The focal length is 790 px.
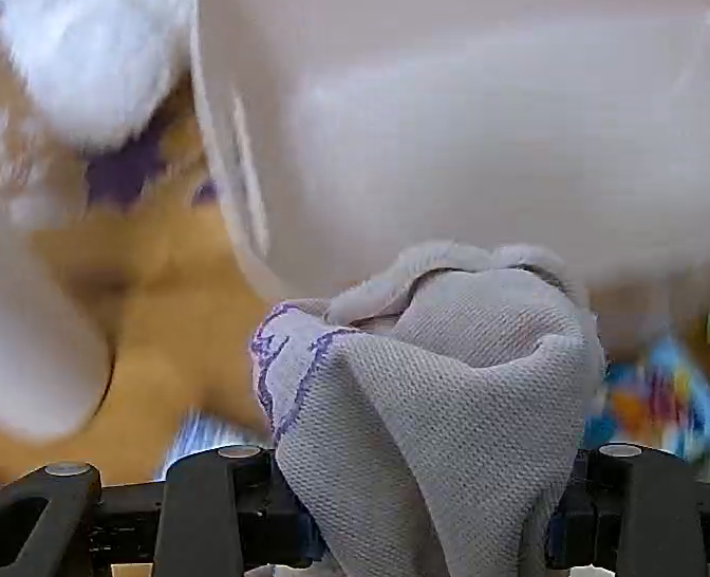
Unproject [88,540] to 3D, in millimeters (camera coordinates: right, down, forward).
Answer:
(-33, 31, 89)

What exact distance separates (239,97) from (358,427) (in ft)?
0.85

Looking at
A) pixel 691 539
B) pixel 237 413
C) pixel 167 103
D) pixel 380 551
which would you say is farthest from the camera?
pixel 167 103

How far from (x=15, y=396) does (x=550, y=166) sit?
26.9 centimetres

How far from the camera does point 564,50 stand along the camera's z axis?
39.2 centimetres

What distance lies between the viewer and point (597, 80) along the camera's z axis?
1.275ft

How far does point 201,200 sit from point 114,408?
0.379ft

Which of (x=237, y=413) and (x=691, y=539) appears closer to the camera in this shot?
(x=691, y=539)

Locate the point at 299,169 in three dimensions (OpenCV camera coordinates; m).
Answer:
(-0.027, -0.057, 0.380)

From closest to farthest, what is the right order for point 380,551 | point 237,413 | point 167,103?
point 380,551 < point 237,413 < point 167,103

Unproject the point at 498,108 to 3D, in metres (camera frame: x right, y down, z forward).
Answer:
(0.072, -0.092, 0.389)

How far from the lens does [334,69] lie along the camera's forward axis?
1.301 feet

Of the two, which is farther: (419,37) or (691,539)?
(419,37)

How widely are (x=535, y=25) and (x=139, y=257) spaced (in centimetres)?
23.7

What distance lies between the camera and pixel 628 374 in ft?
0.99

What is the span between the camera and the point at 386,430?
104mm

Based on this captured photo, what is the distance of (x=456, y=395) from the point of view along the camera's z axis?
0.10 metres

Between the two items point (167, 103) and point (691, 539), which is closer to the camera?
point (691, 539)

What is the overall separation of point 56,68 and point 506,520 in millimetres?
309

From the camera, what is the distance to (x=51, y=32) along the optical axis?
32.9 centimetres

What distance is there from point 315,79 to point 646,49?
0.18m

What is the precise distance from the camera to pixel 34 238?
397 millimetres

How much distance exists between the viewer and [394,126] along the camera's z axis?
392 mm
